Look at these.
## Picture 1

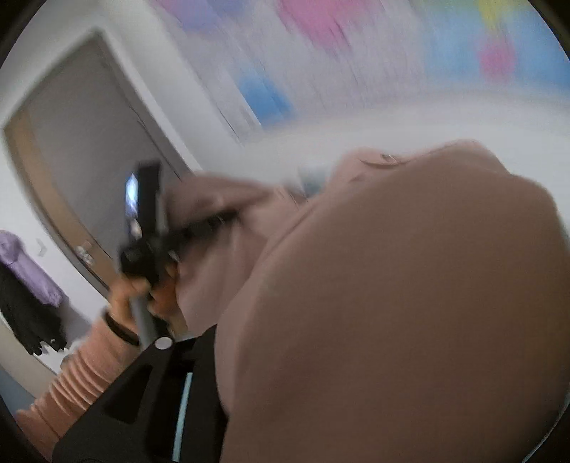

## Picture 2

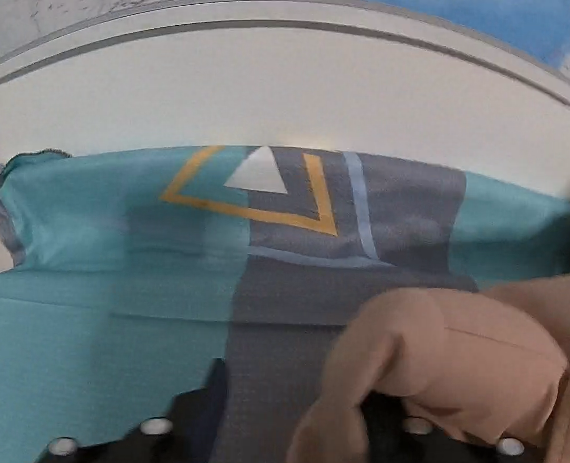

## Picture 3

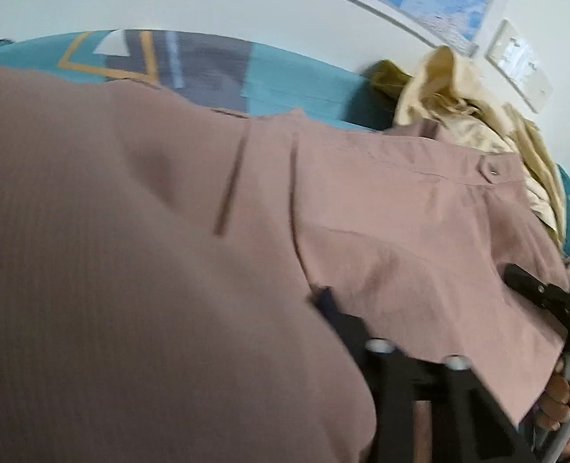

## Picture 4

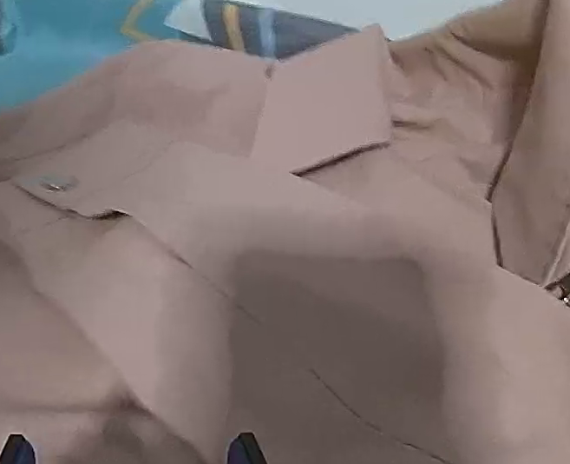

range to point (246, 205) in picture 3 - 117 millimeters
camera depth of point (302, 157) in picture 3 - 143 millimeters
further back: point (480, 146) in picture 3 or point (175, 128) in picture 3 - point (480, 146) in picture 3
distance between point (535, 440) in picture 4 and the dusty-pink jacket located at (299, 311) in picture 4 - 85 millimeters
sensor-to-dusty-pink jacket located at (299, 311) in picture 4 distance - 170 millimeters
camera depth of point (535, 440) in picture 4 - 136 millimeters
